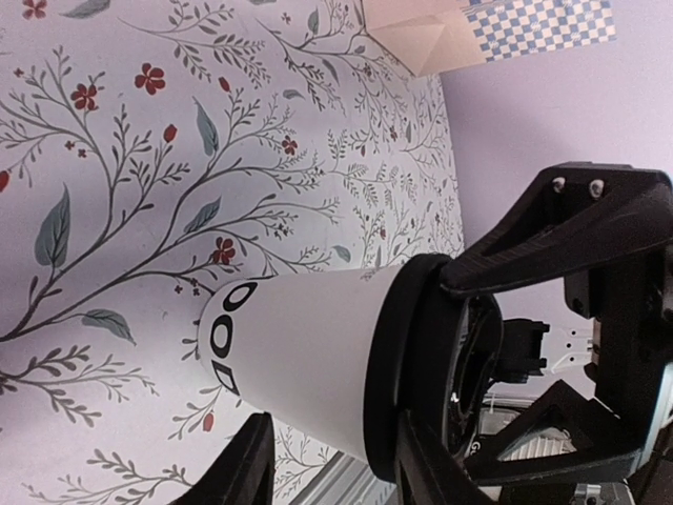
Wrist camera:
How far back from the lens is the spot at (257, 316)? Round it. 14 centimeters.
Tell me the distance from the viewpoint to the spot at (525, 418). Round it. 15 centimeters.
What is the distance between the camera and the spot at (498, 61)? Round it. 55 centimeters.
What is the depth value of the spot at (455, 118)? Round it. 62 centimeters.
